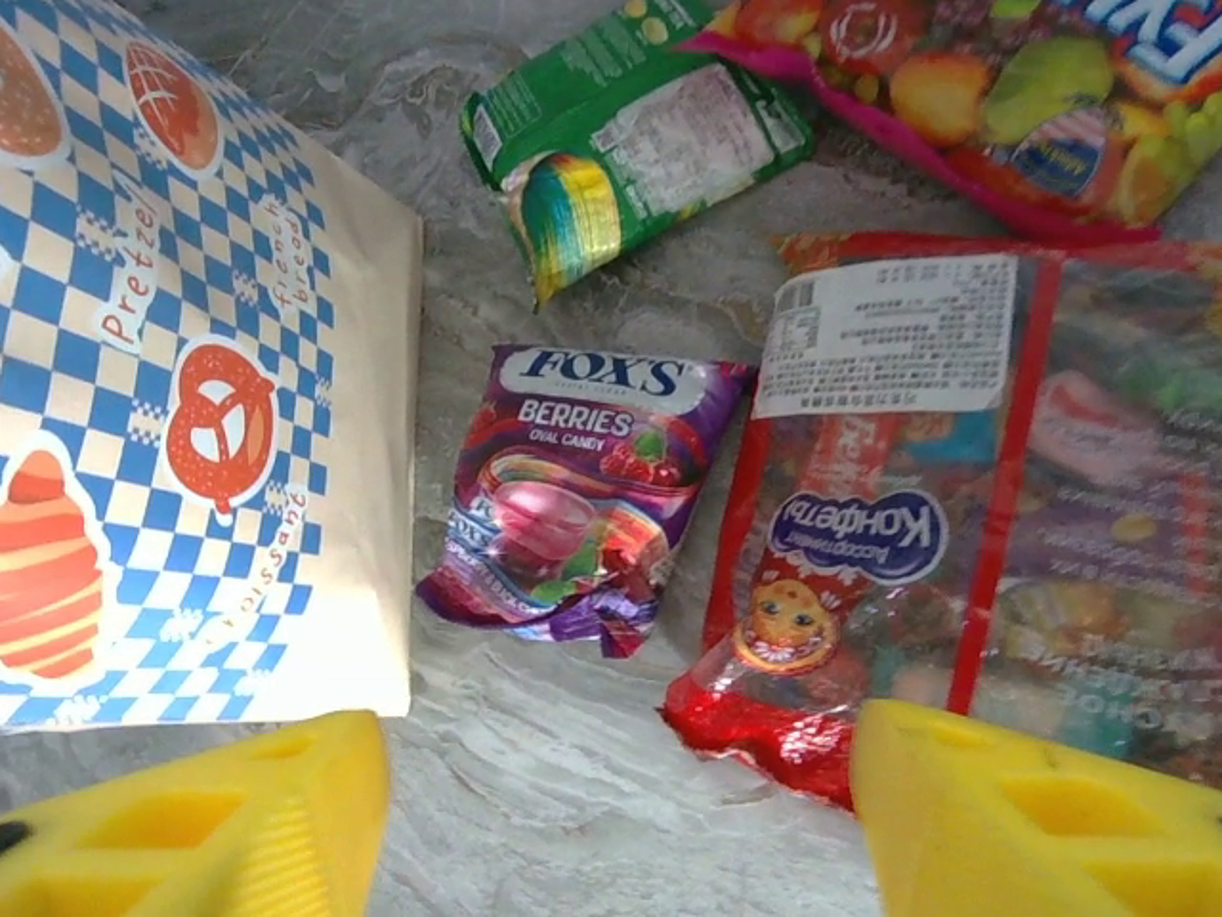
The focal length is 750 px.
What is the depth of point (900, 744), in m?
0.079
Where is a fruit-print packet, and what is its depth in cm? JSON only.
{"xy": [993, 96], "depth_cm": 27.8}
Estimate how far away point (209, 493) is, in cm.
23.3
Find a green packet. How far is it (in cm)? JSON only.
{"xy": [632, 144], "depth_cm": 35.2}
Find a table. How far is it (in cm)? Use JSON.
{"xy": [573, 763], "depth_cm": 33.4}
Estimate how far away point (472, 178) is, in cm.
43.0
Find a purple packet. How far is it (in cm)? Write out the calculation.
Pixel: (566, 505)
Edge pixels: (534, 639), (625, 356)
Size in pixels = sqrt((625 - 534)^2 + (639 - 356)^2) = 297 px
Physical size ≈ 13.1 cm
Depth = focal length * physical size / size in pixels = 750 * 13.1 / 297 = 33.1 cm
